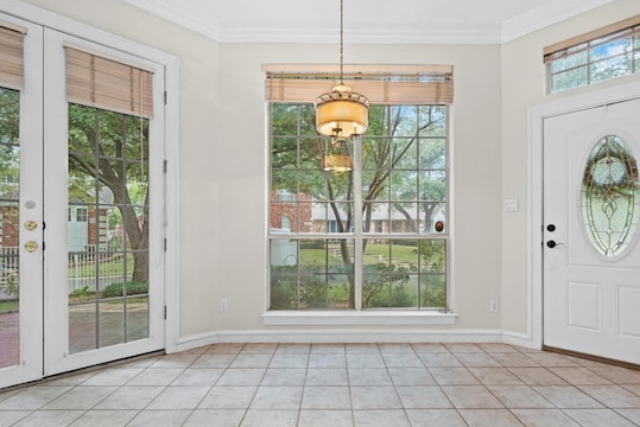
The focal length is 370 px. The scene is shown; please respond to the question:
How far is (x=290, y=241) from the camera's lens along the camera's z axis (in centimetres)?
374

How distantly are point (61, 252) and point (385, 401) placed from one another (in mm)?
2561

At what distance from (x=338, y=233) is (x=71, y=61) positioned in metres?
2.60

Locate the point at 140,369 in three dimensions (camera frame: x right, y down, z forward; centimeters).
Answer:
(-142, 124, 293)

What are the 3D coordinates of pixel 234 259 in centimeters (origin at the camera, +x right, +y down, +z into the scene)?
(-84, 46, 365)

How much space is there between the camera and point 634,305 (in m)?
2.79

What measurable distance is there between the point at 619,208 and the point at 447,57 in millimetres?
2055

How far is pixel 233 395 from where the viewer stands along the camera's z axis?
242 cm

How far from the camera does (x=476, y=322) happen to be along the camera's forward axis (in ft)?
11.6

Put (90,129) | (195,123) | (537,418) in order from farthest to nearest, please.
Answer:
(195,123)
(90,129)
(537,418)

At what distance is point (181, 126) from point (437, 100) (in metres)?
2.46

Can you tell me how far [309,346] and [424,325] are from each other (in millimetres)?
1149

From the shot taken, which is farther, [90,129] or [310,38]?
[310,38]

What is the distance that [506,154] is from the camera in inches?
141

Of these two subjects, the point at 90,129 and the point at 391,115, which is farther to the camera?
the point at 391,115

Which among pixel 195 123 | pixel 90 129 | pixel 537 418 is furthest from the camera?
pixel 195 123

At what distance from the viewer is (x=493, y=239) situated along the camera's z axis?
359 centimetres

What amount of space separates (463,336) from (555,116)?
2.21 m

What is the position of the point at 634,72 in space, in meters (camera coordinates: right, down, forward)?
(2.52, -1.12, 2.89)

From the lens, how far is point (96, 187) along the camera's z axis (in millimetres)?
3002

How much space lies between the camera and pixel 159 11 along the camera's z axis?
338cm

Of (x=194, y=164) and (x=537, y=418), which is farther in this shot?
(x=194, y=164)

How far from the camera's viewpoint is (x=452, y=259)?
142 inches
